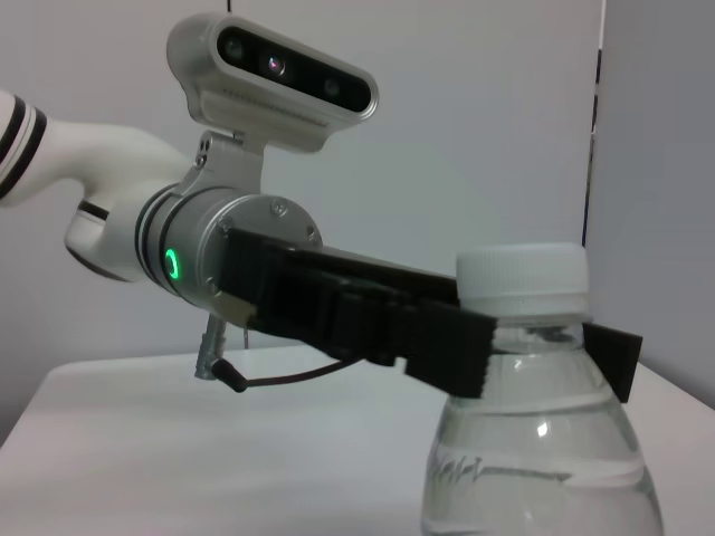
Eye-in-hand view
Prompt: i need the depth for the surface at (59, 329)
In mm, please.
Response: approx. 698 mm

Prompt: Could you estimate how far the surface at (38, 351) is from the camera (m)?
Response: approx. 0.699 m

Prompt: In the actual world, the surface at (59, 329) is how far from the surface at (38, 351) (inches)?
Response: approx. 1.2 in

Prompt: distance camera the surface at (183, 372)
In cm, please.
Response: approx. 68.3 cm

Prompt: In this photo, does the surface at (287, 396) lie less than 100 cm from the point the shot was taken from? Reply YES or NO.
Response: YES

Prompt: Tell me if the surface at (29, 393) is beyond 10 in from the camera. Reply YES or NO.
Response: YES

